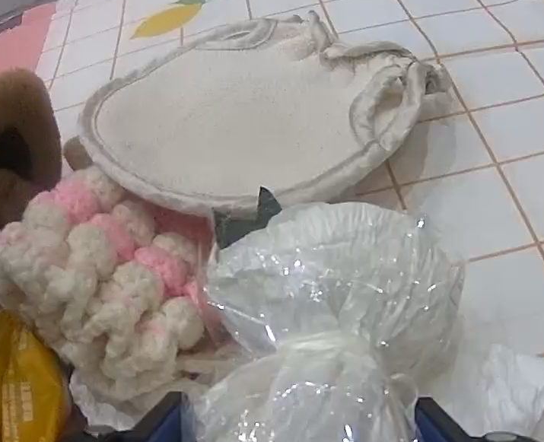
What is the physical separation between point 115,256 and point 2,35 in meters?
0.375

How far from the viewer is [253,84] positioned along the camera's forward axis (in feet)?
0.804

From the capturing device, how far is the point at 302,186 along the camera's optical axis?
0.197 m

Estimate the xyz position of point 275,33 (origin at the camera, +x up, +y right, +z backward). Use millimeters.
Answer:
(92, 1, -268)

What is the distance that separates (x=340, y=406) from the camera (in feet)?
0.348

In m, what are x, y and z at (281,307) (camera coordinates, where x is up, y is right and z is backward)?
(-0.019, 0.002, -0.127)

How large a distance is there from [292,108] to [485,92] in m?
0.107

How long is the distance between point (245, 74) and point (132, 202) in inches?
3.40

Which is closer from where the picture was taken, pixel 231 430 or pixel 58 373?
pixel 231 430

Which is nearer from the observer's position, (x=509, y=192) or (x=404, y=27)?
(x=509, y=192)

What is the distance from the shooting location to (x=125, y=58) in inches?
14.24

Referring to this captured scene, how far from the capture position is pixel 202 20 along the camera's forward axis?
37.1cm

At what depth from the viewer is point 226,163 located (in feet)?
0.693

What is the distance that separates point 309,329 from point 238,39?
0.183 meters

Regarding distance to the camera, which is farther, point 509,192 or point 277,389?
point 509,192

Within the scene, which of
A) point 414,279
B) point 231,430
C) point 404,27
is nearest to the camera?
point 231,430

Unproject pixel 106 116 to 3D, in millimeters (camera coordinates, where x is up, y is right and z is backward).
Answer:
(45, -71, -235)

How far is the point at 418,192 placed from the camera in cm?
23.5

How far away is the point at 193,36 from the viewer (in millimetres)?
360

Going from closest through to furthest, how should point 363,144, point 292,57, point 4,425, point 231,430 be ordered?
point 231,430
point 4,425
point 363,144
point 292,57

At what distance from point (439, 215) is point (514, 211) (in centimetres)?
3.2

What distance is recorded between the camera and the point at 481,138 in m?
0.249
